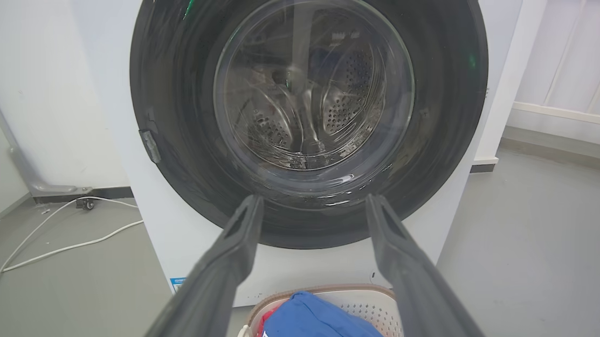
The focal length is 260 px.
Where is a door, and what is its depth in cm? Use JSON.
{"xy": [443, 107], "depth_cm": 39.4}
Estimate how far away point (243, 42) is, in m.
0.359
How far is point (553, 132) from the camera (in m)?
1.624
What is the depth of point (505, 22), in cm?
37.2
